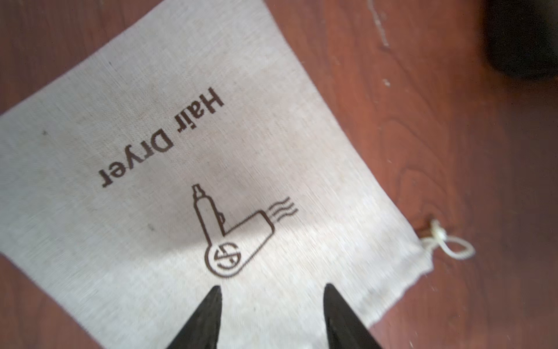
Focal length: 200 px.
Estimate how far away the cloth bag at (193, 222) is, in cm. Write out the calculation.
Real size: about 21.7 cm
Edge pixels: (77, 323), (327, 108)
Apparent size = sqrt((327 - 77)^2 + (323 - 108)^2) = 330 px
Distance from the camera = focal length * real size / apparent size = 200 * 21.7 / 330 = 13.2 cm
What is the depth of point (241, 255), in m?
0.139
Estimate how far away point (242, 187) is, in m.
0.137
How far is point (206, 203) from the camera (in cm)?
13.4
